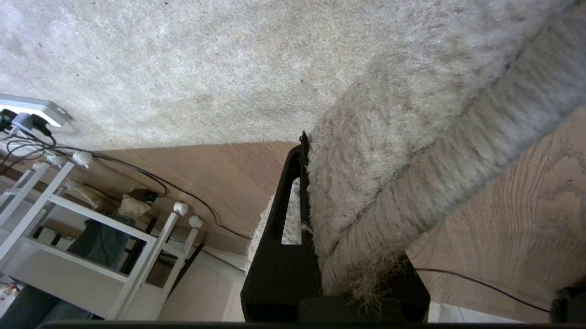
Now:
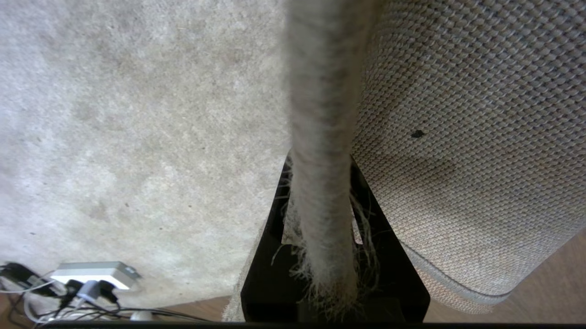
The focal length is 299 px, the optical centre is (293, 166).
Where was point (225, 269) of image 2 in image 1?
[141, 123]
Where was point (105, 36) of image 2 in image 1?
out of view
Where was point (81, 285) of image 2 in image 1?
[15, 115]
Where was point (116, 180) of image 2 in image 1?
[23, 17]
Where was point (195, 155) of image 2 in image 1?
[89, 8]
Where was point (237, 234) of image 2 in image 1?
[143, 92]
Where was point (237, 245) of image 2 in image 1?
[146, 103]
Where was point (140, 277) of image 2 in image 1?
[72, 118]
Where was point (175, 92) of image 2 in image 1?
out of view
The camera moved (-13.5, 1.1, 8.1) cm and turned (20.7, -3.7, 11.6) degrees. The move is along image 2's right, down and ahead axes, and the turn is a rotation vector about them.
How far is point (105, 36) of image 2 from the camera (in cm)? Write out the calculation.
In image 1: out of view, so can't triangulate
Depth ≈ 24.8 cm
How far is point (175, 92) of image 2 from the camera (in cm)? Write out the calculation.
In image 1: out of view, so can't triangulate
Depth ≈ 27.4 cm
